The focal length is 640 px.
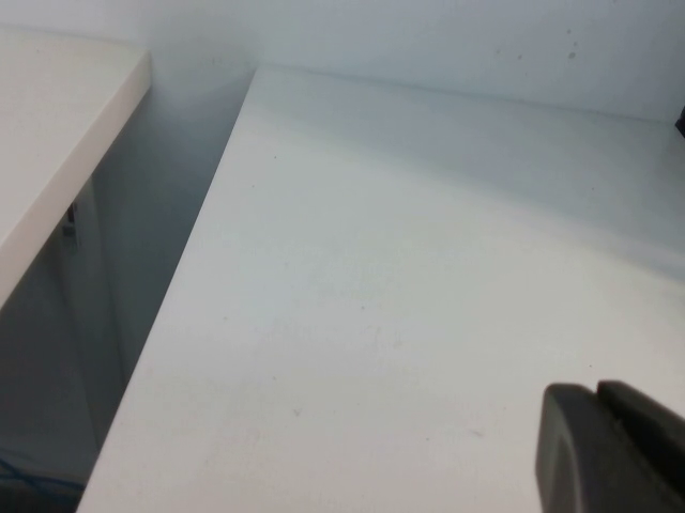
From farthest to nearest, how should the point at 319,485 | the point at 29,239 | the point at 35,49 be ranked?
the point at 35,49
the point at 29,239
the point at 319,485

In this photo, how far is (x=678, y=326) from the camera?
376 mm

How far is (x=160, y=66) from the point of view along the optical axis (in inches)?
23.03

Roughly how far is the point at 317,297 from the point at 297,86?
0.266m

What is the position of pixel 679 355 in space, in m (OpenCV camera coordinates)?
(0.187, 0.050, 0.357)

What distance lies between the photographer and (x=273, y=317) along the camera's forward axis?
1.115 ft

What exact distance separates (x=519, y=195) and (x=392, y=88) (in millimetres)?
174

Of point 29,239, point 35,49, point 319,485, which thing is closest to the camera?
point 319,485

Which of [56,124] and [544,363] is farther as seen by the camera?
[56,124]

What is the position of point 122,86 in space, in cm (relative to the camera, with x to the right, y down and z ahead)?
(-17.5, -14.6, 52.8)

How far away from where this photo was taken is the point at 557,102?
582 millimetres

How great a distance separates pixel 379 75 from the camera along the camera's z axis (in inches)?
22.71

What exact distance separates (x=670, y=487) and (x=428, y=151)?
0.438 metres

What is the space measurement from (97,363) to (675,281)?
0.609 m

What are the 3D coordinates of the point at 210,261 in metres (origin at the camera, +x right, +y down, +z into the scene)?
(-0.073, -0.002, 0.370)

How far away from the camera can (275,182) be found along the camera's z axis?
1.445ft

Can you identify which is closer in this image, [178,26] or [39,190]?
[39,190]

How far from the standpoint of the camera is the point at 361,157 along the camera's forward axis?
1.576ft

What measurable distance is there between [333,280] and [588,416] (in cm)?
27.7

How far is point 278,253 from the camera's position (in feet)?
1.255

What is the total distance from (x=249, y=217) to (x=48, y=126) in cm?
17.4

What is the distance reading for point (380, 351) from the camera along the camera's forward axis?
1.088 ft

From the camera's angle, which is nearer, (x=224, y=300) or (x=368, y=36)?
(x=224, y=300)
